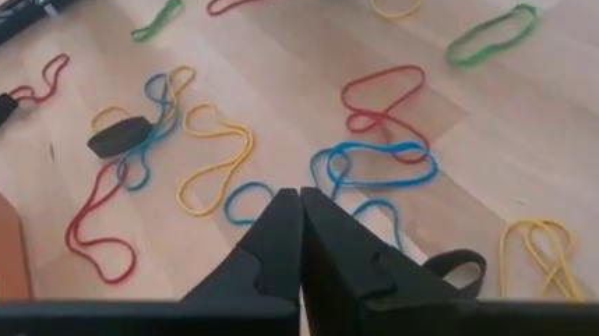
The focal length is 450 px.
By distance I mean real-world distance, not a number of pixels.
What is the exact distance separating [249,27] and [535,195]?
0.30 m

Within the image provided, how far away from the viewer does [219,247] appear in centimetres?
31.5

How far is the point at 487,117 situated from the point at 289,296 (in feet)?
0.96

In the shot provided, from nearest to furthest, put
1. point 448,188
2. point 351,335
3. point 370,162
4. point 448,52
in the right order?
point 351,335
point 448,188
point 370,162
point 448,52

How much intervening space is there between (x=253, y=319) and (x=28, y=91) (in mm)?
570

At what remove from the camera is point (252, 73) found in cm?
41.1

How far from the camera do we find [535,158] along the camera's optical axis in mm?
294

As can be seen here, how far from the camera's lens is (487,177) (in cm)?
29.5

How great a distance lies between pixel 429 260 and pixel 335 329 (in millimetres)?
200

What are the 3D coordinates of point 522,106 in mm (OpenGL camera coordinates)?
(148, 42, -318)

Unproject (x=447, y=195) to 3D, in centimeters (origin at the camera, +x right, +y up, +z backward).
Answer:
(9.1, -1.7, -29.5)

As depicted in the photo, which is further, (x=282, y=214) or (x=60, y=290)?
(x=60, y=290)

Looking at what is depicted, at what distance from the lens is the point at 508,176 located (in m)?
0.29

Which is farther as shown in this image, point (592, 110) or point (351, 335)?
point (592, 110)

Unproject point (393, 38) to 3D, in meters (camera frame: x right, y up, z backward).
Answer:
(0.078, 0.110, -0.388)

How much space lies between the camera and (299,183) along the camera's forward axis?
1.078ft

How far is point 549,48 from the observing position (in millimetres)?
339

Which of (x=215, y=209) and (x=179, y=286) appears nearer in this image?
(x=179, y=286)

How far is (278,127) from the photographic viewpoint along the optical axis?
36.4cm

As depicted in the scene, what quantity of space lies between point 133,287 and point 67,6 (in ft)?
1.54

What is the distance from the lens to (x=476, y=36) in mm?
364

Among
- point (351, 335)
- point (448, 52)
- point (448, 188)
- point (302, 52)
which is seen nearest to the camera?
point (351, 335)

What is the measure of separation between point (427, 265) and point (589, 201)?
9.9 centimetres
